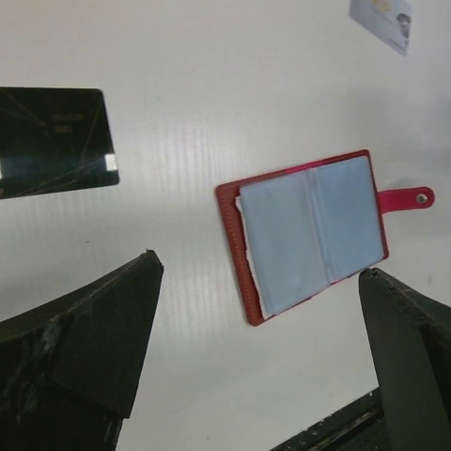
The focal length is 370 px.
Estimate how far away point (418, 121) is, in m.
0.382
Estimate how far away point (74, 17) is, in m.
0.195
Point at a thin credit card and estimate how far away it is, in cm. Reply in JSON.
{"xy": [40, 140], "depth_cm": 18.8}
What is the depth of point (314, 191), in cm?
28.7
